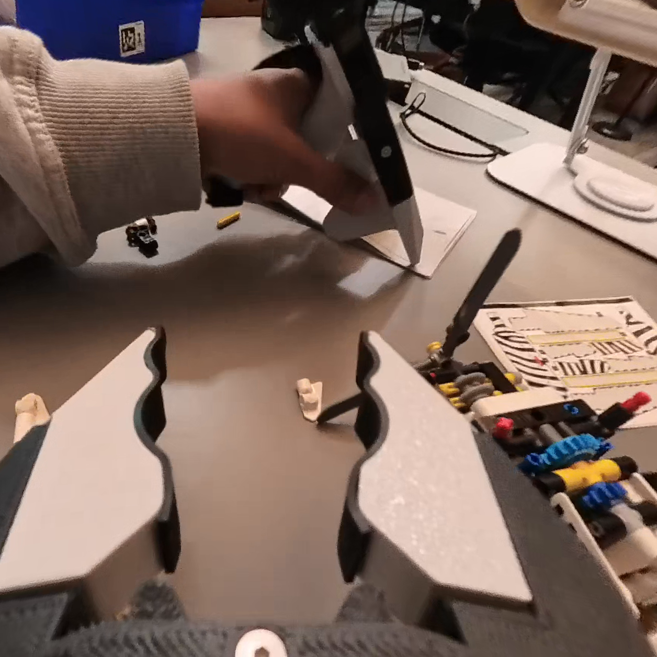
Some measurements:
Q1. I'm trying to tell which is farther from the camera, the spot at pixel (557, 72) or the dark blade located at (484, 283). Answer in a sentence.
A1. It's the spot at pixel (557, 72).

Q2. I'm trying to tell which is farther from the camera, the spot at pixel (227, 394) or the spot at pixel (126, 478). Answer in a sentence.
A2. It's the spot at pixel (227, 394).

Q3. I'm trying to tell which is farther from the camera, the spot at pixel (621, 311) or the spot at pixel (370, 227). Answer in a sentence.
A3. It's the spot at pixel (621, 311).

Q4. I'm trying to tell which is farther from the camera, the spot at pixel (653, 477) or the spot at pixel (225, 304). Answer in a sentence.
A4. It's the spot at pixel (225, 304).

